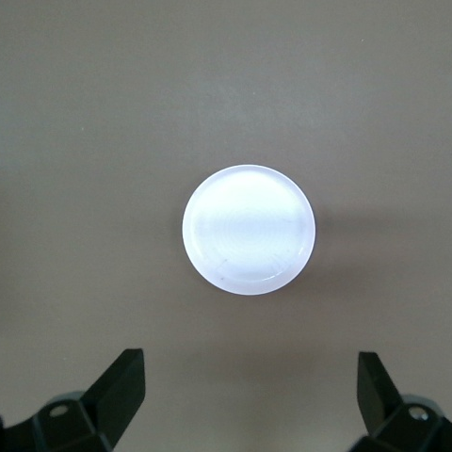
The round white plate near (248, 225) right of the gripper? Format: JSON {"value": false}
Compute the up-down displacement of the round white plate near (248, 225) from the gripper's pointing axis in the gripper's frame. Give it in cm. Format: JSON Use signs: + is down. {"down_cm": -2.2}
How far ahead, along the approach direction, is the round white plate near (248, 225) from the gripper fingers in cm? Format: JSON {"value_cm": 35.7}
